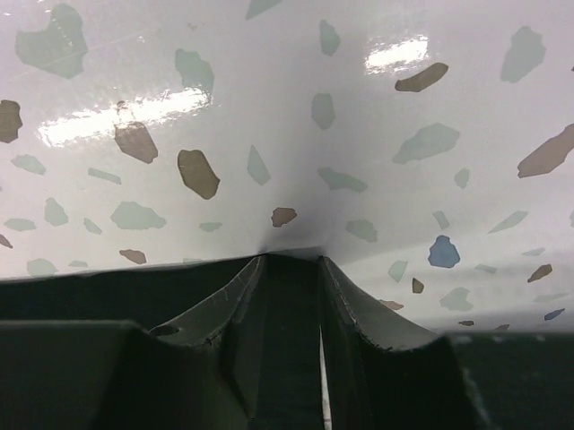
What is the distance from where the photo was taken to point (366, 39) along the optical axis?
9.1 centimetres

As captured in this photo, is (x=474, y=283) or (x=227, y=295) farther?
(x=474, y=283)

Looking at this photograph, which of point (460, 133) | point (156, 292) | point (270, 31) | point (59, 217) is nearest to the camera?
point (270, 31)

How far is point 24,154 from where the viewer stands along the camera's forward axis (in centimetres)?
11.4

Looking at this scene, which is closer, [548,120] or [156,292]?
[548,120]

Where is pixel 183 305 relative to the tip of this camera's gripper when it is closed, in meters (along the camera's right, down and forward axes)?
(-0.050, 0.021, 0.013)

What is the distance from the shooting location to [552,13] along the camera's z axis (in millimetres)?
87

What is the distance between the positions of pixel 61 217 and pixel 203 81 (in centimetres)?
8.1

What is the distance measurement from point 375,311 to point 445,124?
62 millimetres

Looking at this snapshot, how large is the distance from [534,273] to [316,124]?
126 millimetres

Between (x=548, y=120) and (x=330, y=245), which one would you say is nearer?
(x=548, y=120)

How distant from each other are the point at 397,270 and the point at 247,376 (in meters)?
0.088

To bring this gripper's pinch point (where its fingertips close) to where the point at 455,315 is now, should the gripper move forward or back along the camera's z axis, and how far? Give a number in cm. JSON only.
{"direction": "forward", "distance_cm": 3.1}

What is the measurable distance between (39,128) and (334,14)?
0.094 meters

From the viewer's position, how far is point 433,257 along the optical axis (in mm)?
149

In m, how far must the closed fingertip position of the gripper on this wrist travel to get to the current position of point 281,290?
0.014

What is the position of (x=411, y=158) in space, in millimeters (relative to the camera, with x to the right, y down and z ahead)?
(38, -21, 115)

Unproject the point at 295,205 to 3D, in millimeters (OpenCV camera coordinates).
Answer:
(0, -5, 129)

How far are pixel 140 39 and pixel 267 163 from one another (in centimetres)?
4.9

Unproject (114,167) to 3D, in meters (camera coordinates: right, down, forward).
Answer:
(-0.060, -0.018, 0.118)

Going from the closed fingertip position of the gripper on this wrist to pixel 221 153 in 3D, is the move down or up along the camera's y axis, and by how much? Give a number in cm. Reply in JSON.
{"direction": "up", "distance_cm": 4.0}

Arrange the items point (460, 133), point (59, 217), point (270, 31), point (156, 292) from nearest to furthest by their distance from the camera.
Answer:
1. point (270, 31)
2. point (460, 133)
3. point (59, 217)
4. point (156, 292)

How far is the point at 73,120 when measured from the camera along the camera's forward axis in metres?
0.106

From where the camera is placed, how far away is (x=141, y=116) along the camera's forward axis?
0.343 ft

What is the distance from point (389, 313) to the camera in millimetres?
86

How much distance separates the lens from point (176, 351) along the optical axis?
4.3 centimetres

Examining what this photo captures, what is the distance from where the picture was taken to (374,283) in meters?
0.161
